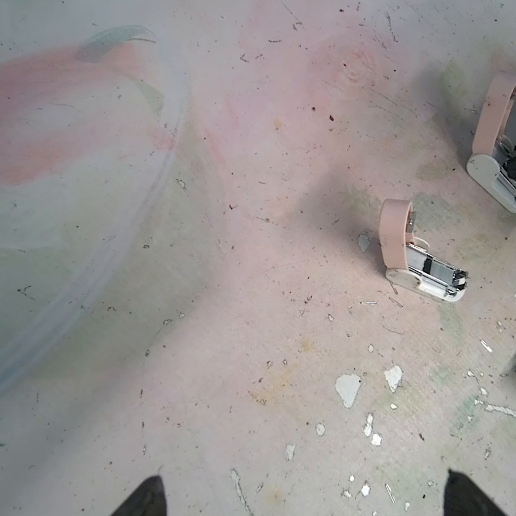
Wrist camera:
Considering only down and up in the image, which one brings the gripper closer to the gripped stapler?
up

If the gripped stapler stays perfectly still, does the gripper have to move to the right to line up with it? Yes or no?
yes

Can you tell me whether moving the gripper 53 cm forward would leave its fingertips short of the gripped stapler? Yes or no?
no

